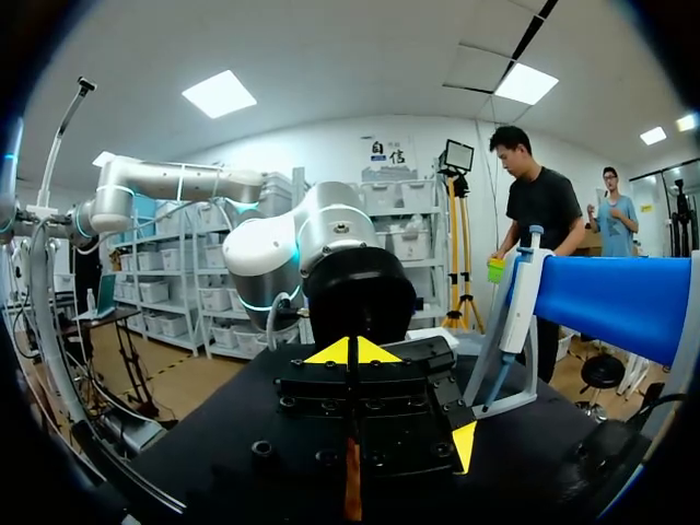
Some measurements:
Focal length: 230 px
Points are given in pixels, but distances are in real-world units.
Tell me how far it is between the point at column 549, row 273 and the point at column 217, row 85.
243.1 cm.
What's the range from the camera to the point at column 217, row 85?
137.0 cm.
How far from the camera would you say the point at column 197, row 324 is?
208.3 cm.
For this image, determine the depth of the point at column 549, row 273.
18.6 cm.
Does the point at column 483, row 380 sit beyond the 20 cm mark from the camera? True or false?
True.
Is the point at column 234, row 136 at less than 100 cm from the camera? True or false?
False.
